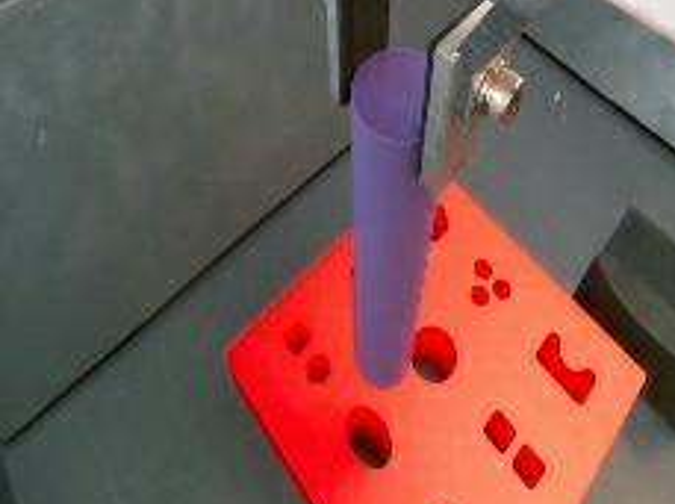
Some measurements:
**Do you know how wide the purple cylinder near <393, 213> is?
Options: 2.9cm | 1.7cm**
2.9cm

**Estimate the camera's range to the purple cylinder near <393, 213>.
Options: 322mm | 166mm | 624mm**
166mm

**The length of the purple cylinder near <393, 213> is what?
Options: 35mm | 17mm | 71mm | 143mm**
143mm

